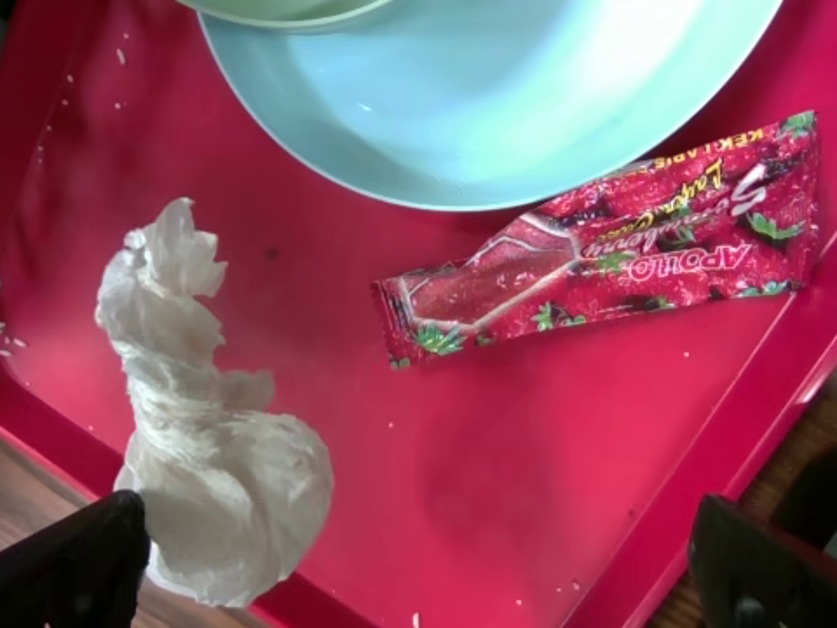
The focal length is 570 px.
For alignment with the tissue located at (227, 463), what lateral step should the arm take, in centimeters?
left: 3.8cm
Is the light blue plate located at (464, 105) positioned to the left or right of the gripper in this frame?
right
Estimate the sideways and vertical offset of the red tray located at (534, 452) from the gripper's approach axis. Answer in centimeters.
right: 4.0cm and down: 5.7cm
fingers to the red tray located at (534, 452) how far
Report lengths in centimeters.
11.4cm
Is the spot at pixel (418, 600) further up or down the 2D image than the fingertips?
down
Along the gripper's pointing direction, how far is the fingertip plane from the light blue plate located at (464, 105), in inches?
5.1in
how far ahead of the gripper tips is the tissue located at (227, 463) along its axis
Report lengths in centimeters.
1.7cm
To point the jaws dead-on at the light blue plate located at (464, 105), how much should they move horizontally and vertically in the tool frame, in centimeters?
right: 1.5cm and up: 5.6cm
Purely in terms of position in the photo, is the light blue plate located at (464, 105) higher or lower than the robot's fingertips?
higher
